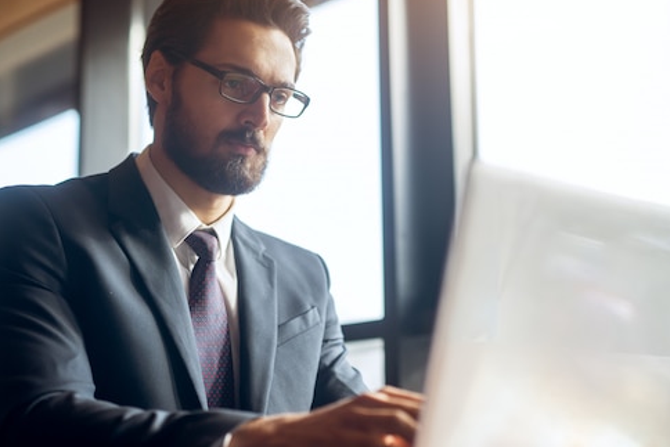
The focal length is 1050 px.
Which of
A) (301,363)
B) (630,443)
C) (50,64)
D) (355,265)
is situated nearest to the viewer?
(630,443)

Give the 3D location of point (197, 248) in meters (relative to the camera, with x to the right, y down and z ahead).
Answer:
(-0.21, 0.04, 1.61)

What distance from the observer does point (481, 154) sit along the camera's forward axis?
2676 millimetres

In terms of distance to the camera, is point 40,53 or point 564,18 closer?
point 564,18

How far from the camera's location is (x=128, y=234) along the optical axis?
1.53 meters

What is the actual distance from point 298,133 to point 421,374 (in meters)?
0.88

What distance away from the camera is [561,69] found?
8.24 feet

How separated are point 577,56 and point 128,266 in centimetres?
139

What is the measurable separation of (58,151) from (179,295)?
9.67 ft

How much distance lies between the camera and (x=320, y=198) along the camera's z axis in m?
3.02

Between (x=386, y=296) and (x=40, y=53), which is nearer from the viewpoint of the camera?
(x=386, y=296)

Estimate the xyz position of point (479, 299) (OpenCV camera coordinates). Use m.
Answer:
(0.11, 0.06, 0.79)

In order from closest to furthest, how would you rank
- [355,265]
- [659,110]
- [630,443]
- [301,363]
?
[630,443] < [301,363] < [659,110] < [355,265]

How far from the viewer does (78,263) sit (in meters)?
1.44

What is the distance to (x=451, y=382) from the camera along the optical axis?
2.52 ft

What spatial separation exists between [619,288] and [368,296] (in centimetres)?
193

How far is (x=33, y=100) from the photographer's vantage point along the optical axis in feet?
14.8

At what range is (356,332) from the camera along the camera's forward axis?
275 centimetres

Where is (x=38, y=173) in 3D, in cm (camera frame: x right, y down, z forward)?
(-124, -21, 436)

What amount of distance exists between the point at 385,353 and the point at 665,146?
2.74 feet

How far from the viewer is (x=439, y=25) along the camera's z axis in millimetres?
2691

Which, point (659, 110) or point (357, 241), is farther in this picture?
point (357, 241)

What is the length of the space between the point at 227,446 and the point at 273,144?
0.91 meters
